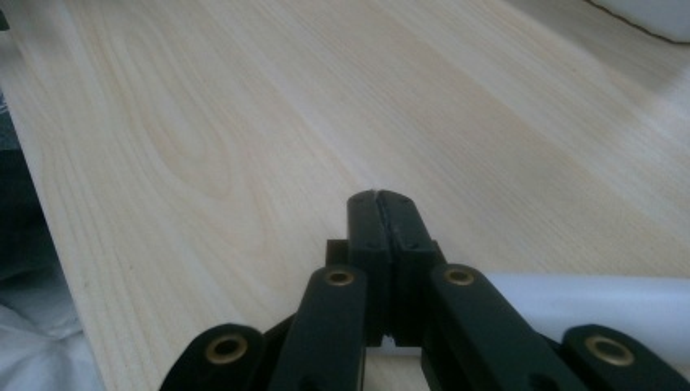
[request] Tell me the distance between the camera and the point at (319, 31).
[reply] 192 millimetres
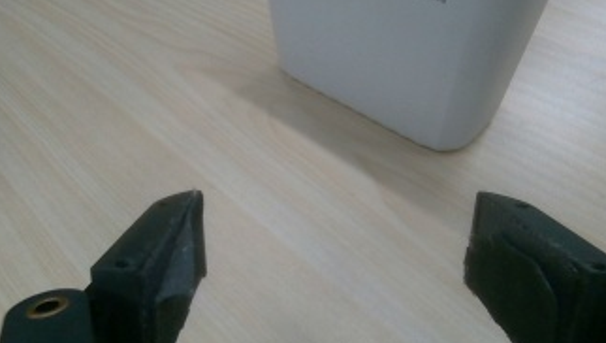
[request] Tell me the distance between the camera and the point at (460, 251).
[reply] 199 millimetres
